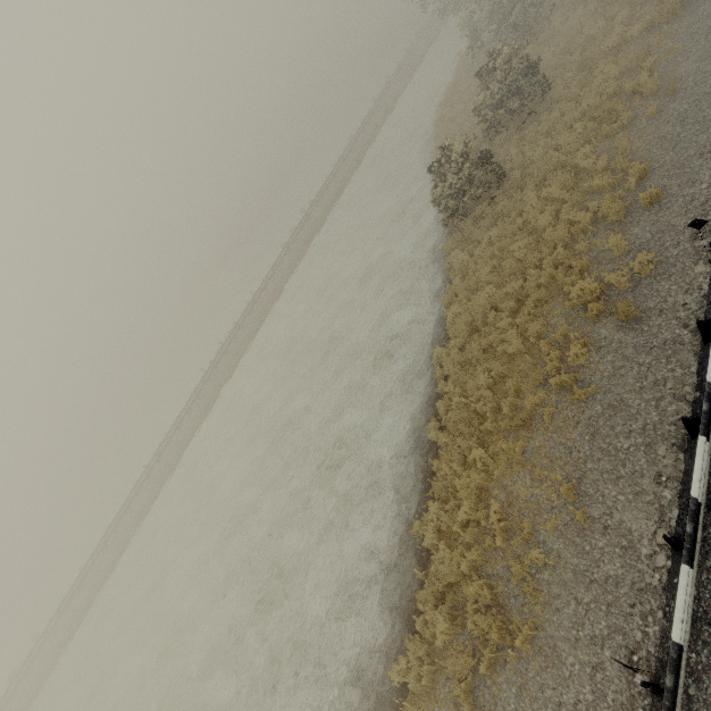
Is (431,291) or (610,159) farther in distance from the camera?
(431,291)

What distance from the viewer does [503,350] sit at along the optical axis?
35.9 ft

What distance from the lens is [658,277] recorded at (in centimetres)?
869

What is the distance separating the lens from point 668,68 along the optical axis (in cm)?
1214

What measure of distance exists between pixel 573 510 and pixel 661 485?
1581 mm

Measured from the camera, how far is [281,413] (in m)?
20.4

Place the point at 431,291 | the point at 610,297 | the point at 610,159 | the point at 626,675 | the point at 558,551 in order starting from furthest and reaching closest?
the point at 431,291
the point at 610,159
the point at 610,297
the point at 558,551
the point at 626,675

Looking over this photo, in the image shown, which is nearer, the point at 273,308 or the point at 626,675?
the point at 626,675

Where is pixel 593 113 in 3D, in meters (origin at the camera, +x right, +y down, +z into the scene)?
(8.87, -9.04, 13.55)

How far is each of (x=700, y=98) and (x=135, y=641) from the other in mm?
32426

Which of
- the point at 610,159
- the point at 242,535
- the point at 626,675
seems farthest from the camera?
the point at 242,535

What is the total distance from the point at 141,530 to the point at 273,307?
64.8 feet

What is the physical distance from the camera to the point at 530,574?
7360 millimetres

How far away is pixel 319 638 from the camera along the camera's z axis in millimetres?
10738

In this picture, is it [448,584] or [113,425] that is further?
[113,425]

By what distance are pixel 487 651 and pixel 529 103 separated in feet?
69.6

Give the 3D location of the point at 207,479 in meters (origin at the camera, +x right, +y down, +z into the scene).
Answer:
(-9.55, 8.00, 23.41)

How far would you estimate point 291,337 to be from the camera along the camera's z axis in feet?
83.5

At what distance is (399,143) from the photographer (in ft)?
101

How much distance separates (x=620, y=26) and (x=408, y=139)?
55.2 feet
